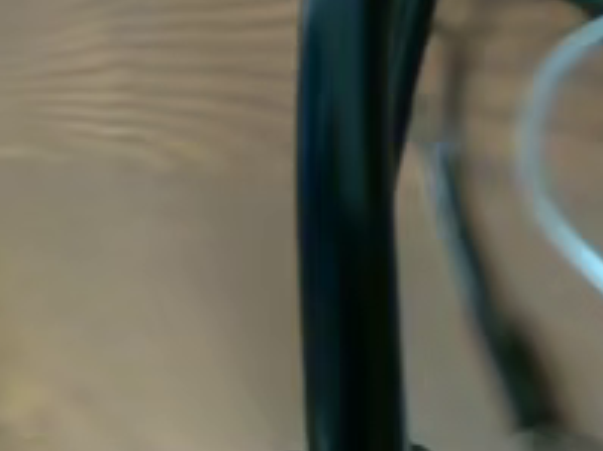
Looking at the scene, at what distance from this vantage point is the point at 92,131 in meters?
0.586

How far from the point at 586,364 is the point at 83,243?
0.429 meters

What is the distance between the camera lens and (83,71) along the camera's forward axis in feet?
1.885

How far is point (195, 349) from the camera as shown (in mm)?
541

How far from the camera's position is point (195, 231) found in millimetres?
501

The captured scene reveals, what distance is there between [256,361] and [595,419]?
0.217 meters

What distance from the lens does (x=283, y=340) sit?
1.477ft

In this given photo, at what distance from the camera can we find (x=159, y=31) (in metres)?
0.476

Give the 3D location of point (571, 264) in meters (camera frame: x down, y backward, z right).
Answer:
(0.011, -0.286, 0.079)

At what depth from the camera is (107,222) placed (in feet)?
1.983

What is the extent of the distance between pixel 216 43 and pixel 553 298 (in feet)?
0.670

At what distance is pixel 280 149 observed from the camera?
40.9 cm

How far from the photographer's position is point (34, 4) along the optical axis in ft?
2.021

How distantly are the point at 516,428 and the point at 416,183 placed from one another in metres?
0.089

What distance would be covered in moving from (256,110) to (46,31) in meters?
0.245

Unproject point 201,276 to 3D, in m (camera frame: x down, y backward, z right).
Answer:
(0.026, -0.508, -0.051)

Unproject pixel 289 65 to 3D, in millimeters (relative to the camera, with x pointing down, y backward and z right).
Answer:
(-63, -385, -4)
